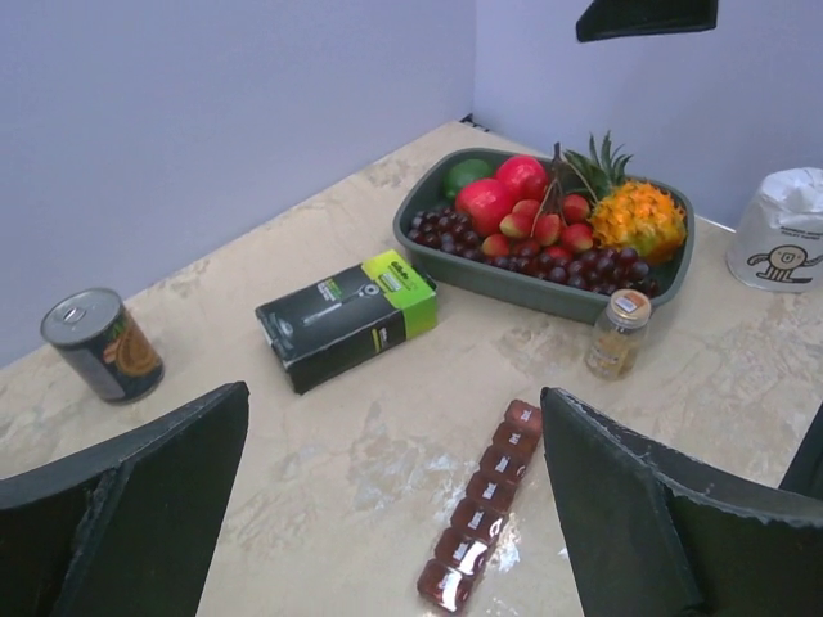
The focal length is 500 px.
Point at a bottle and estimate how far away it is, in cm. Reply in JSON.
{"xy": [621, 328], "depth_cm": 48.3}
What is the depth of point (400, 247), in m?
0.70
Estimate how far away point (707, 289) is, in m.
0.62
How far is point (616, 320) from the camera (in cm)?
48.2
